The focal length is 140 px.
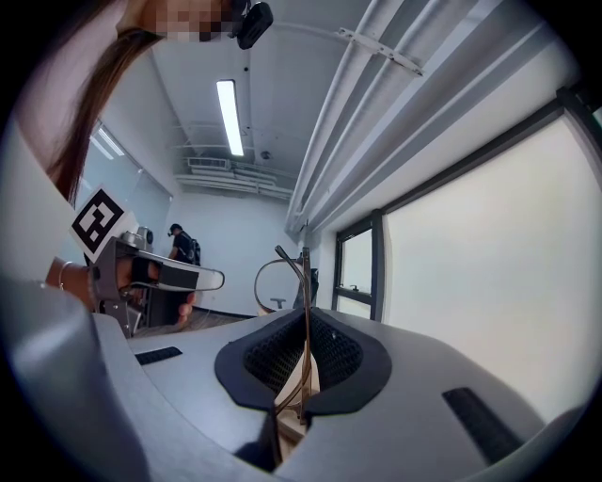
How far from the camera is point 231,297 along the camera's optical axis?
8.405 feet

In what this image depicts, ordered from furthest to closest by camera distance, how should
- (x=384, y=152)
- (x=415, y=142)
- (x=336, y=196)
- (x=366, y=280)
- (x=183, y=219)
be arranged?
1. (x=183, y=219)
2. (x=336, y=196)
3. (x=366, y=280)
4. (x=384, y=152)
5. (x=415, y=142)

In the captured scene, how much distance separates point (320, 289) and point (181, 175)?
3.645m

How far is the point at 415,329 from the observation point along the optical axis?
2.524 feet

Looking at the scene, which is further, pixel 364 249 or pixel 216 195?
pixel 216 195

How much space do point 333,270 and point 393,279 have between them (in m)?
1.050

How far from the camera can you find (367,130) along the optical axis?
71.8 centimetres

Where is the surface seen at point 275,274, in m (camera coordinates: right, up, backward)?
(-0.659, -0.720, -2.855)

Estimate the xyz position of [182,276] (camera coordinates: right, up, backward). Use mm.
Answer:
(-131, -39, -120)

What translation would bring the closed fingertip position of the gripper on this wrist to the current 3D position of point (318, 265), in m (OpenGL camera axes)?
(0.176, -0.336, -1.969)

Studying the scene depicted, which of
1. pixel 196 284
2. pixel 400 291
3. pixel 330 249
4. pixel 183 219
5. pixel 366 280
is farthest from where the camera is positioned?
pixel 183 219

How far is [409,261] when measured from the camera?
95.9cm

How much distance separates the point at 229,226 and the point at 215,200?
766 millimetres

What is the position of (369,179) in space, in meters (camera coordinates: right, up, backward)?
(0.529, 0.514, -1.100)

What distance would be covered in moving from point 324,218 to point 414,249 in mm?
1426

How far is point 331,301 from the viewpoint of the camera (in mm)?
1978

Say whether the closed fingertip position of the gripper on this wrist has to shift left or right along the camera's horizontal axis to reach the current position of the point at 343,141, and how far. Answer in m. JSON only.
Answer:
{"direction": "right", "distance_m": 0.261}

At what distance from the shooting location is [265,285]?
2753mm

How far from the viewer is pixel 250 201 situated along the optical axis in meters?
3.069

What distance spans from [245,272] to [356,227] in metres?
2.283

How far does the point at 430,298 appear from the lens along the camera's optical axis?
2.377 feet

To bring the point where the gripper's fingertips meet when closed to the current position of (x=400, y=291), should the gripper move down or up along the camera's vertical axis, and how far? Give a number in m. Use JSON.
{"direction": "down", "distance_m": 0.368}

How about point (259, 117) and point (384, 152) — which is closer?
point (384, 152)

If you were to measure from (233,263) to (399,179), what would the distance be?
2.986 m

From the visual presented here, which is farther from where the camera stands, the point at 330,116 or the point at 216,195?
the point at 216,195

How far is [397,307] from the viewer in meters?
0.988

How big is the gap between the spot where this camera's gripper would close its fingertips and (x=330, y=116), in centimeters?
96.1
